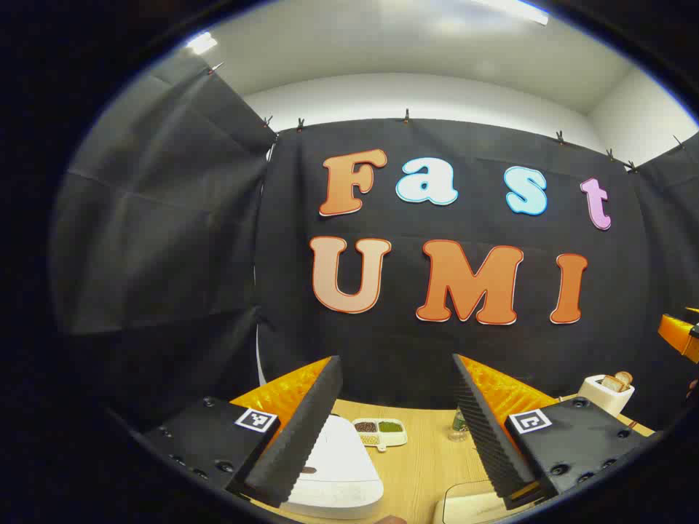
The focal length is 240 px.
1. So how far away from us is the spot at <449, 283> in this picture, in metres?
0.761 m.
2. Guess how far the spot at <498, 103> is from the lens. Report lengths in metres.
It's about 0.944 m away.
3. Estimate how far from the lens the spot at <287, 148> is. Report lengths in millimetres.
It's about 1135 mm away.
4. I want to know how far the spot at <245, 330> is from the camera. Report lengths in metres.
About 1.001 m from the camera.
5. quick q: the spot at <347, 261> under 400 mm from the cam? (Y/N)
N
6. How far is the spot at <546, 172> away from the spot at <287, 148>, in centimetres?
Best guess: 132.3 cm.
